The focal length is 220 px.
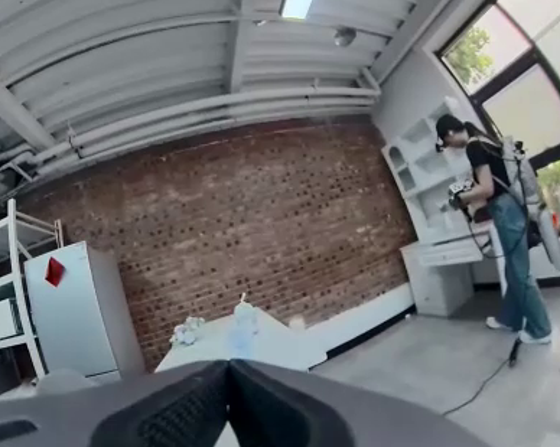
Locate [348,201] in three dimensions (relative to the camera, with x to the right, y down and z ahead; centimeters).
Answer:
(76.1, -25.1, 245.7)

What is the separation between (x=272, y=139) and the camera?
2.384 meters

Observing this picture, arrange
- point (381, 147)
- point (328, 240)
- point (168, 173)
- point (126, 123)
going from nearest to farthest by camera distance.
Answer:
1. point (126, 123)
2. point (168, 173)
3. point (328, 240)
4. point (381, 147)

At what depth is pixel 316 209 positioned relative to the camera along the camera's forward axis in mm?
2301

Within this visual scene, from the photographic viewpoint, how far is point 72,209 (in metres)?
1.529

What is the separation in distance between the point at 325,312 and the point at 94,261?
2.013 m

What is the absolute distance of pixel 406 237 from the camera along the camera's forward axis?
102.15 inches

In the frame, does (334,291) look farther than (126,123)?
Yes

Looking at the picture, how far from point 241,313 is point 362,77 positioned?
323.4cm

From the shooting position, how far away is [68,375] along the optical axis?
65.5 centimetres

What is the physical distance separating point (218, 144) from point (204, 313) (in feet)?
5.532

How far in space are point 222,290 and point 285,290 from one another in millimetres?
575

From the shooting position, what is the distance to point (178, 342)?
1059 mm

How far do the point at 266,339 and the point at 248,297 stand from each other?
1024mm

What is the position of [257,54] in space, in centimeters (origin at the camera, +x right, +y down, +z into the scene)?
(-14.5, -167.7, 190.2)

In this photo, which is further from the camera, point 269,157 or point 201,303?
point 269,157

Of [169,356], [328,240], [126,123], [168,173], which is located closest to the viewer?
[169,356]

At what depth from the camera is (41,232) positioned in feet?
3.774

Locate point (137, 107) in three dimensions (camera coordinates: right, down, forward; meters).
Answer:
(-1.381, -1.246, 1.813)

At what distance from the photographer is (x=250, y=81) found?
2206 mm

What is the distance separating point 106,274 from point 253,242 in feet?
4.183

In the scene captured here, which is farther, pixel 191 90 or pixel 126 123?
pixel 191 90

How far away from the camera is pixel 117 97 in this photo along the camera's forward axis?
61.99 inches
